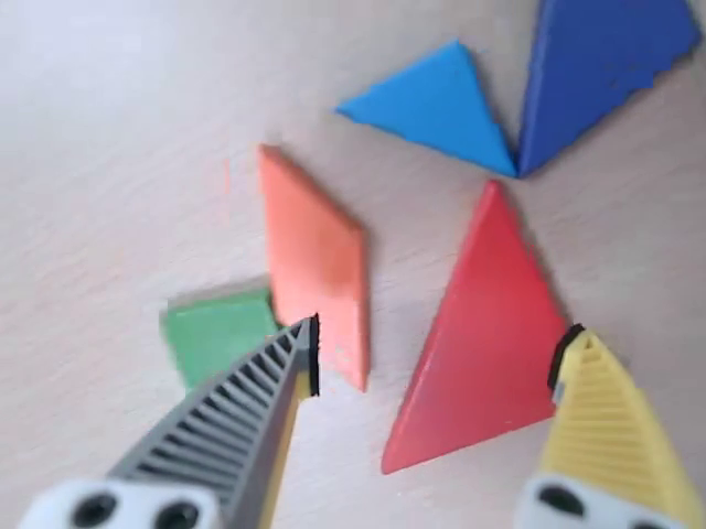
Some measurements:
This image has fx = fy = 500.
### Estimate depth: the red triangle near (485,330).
approx. 143 mm

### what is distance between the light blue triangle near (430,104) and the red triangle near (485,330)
approx. 65 mm

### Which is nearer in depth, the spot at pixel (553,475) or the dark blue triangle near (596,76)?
the spot at pixel (553,475)

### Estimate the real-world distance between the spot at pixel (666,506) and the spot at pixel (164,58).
approx. 141 mm

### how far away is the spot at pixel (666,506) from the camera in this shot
approx. 72 mm

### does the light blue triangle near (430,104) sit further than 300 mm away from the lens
no

